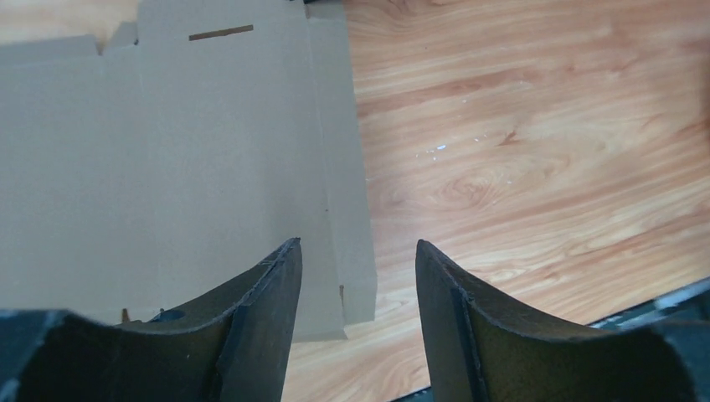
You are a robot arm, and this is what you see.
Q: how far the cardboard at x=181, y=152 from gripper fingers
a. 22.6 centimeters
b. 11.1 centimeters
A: a
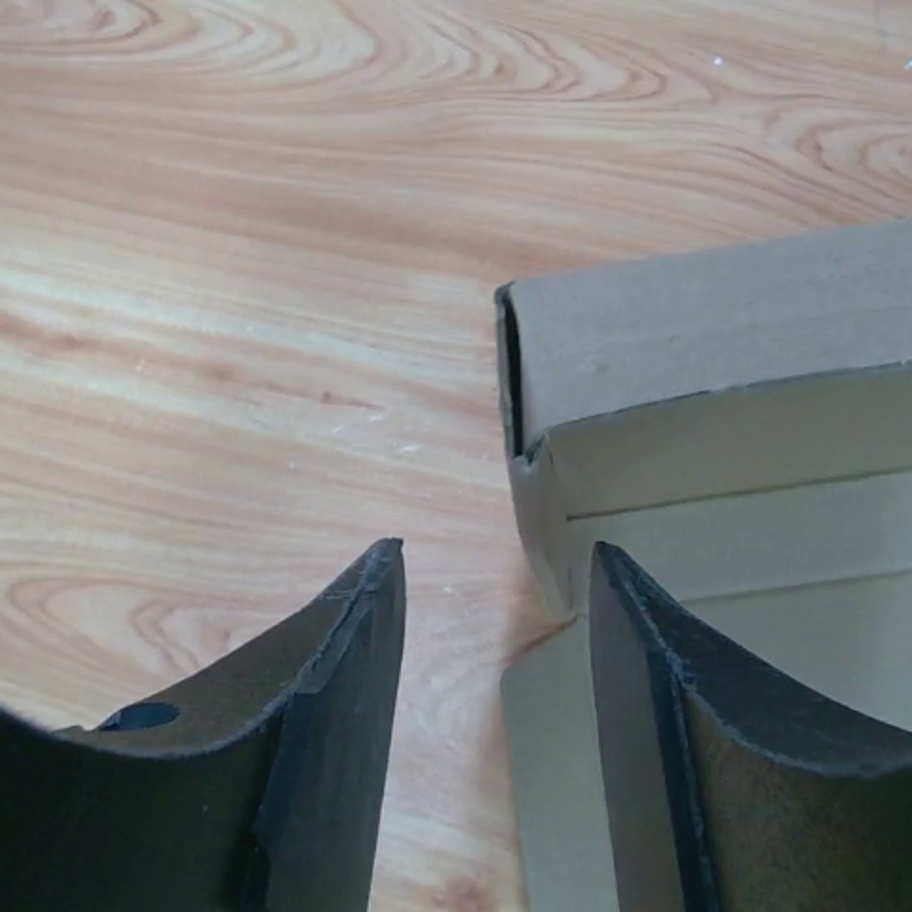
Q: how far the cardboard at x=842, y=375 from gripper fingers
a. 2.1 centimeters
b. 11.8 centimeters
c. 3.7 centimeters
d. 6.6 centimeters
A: d
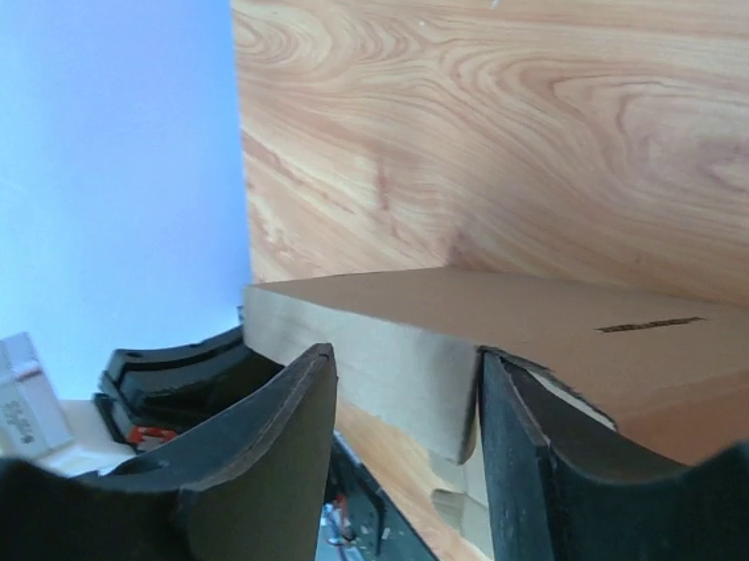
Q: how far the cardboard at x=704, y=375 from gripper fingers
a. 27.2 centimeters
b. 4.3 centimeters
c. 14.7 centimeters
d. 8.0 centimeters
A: d
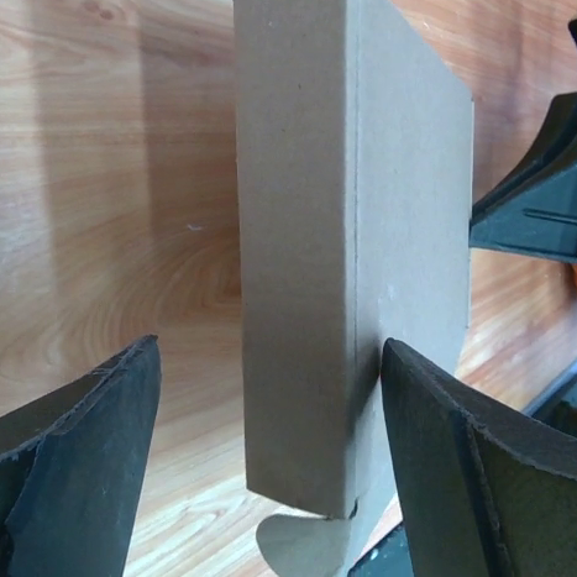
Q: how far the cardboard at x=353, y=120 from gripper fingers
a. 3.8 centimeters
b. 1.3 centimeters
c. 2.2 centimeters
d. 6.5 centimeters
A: d
